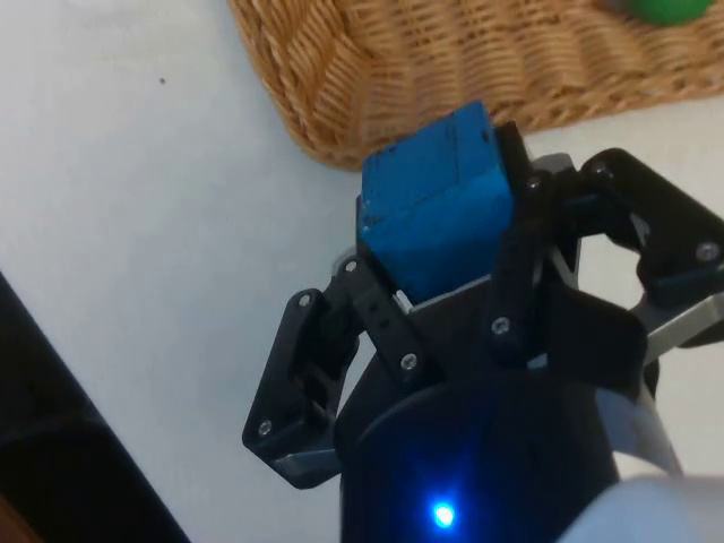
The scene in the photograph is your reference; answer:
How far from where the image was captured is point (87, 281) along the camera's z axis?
1.504 ft

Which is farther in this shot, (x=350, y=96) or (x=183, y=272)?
(x=183, y=272)

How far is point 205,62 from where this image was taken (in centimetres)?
36.4

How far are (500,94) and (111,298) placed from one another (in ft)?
0.964

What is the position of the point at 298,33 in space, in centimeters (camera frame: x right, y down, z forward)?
(-3.0, -11.2, 31.0)

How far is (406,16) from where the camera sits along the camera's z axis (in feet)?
1.078

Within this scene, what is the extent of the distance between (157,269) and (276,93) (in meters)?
0.186

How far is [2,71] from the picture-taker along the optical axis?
37.8 centimetres

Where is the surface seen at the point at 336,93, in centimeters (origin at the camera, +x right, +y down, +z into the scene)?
(-1.3, -9.1, 32.9)

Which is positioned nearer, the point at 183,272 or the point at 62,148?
the point at 62,148

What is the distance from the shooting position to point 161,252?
439 millimetres

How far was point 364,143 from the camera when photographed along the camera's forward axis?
32.4 centimetres

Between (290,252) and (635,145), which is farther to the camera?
(290,252)

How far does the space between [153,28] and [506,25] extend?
178 mm

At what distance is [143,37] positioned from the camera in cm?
35.9

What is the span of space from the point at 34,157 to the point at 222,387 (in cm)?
20.1

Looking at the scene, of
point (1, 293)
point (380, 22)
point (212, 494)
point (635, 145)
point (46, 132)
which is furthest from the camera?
point (212, 494)

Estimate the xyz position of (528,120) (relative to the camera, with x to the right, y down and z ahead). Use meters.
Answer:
(0.072, -0.072, 0.303)

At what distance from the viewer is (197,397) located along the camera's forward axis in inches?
20.29

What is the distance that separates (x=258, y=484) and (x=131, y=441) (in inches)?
4.22

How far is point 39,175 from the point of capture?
0.414 metres

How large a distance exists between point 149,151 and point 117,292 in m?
0.112

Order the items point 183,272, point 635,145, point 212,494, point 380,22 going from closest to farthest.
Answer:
1. point 380,22
2. point 635,145
3. point 183,272
4. point 212,494
